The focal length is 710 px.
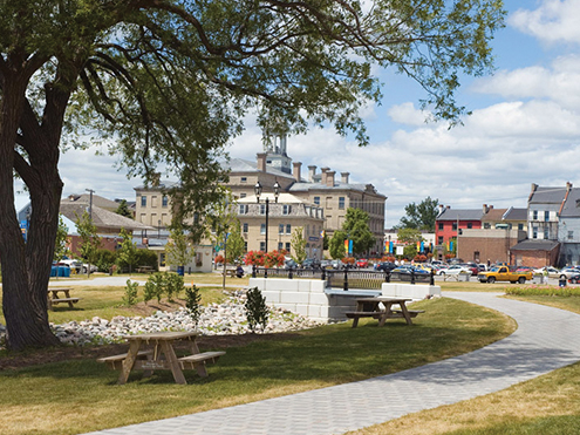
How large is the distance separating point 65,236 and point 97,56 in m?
27.1

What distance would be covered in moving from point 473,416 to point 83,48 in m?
10.6

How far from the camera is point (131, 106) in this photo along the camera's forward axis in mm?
20091

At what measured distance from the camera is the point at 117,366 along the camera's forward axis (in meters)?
11.4

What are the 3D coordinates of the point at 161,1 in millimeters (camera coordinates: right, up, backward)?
(-2688, 4497, -14866)

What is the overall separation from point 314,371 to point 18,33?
896cm

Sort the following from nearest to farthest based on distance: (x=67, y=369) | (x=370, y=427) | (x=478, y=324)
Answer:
1. (x=370, y=427)
2. (x=67, y=369)
3. (x=478, y=324)

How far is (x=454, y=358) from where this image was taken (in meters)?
13.7

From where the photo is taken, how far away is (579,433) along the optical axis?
23.2 ft

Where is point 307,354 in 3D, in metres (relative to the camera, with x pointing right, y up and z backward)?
(0.35, -2.74, -14.24)

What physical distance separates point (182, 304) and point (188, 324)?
4.60 meters

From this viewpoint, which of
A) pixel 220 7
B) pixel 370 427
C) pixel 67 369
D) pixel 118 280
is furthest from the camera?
pixel 118 280

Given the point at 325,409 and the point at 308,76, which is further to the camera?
the point at 308,76

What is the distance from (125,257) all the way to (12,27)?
33.3m

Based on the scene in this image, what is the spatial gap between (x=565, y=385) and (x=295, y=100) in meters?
8.78

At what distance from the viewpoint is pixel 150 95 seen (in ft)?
61.8

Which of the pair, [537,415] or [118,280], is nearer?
[537,415]

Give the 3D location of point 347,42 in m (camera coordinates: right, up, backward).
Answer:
(1.21, 3.68, -14.97)

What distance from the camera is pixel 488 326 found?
18809 mm

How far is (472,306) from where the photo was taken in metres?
24.3

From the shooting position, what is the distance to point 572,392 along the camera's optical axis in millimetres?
9658

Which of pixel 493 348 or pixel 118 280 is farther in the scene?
pixel 118 280

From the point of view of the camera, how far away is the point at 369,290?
34435 millimetres
